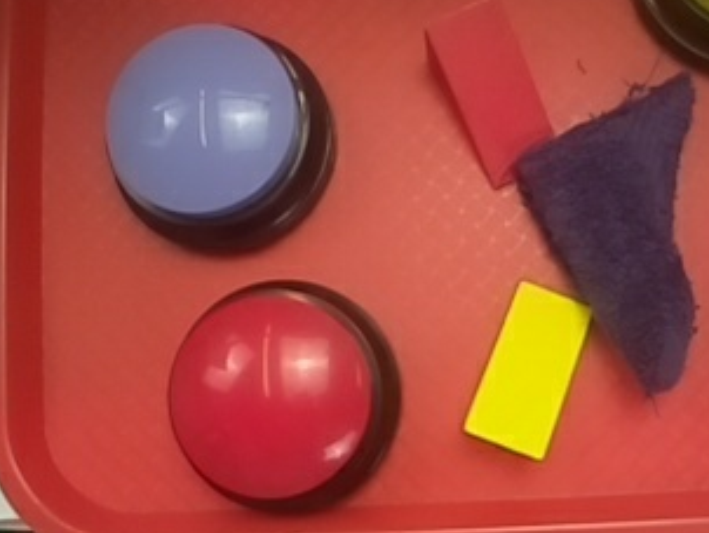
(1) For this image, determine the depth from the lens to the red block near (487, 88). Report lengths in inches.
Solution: Close to 11.6 in.
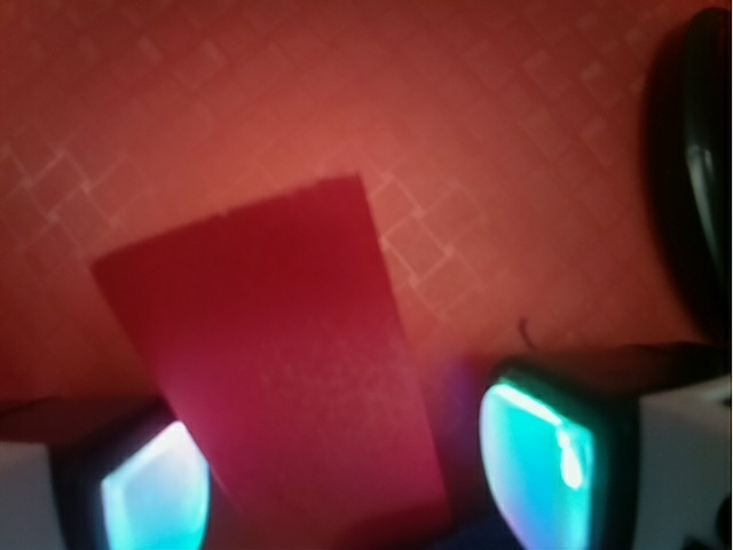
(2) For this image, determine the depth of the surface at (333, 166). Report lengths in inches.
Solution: Close to 2.6 in.
